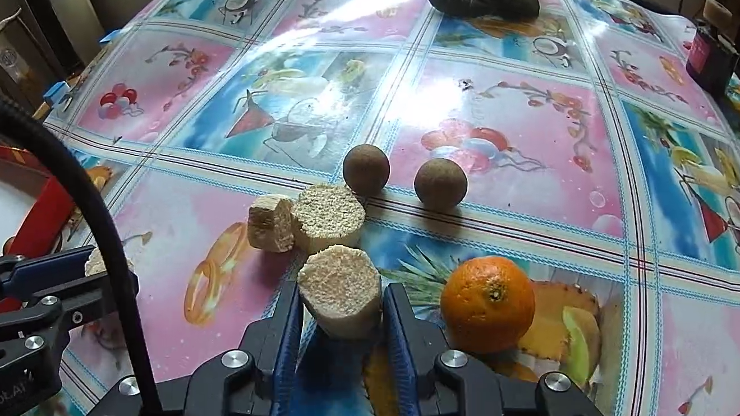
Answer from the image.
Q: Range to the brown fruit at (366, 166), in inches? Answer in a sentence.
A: From the lens, the brown fruit at (366, 166) is about 6 in away.
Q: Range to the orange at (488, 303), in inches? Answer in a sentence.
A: From the lens, the orange at (488, 303) is about 4 in away.
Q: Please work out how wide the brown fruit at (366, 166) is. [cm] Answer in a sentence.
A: Side to side, the width of the brown fruit at (366, 166) is about 2 cm.
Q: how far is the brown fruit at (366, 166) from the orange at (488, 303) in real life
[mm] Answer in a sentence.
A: The actual distance between the orange at (488, 303) and the brown fruit at (366, 166) is close to 78 mm.
